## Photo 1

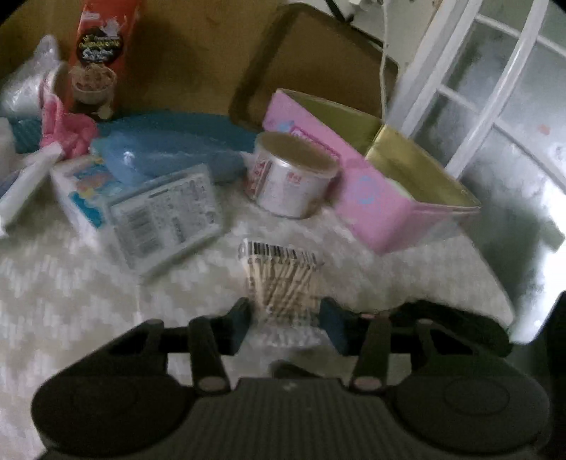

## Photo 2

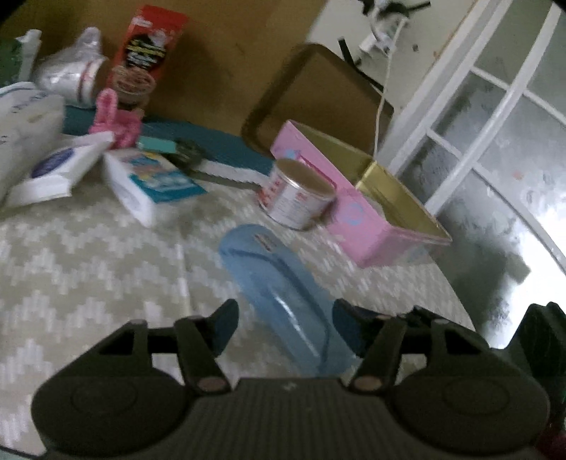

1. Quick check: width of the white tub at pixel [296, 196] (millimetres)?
about 79 millimetres
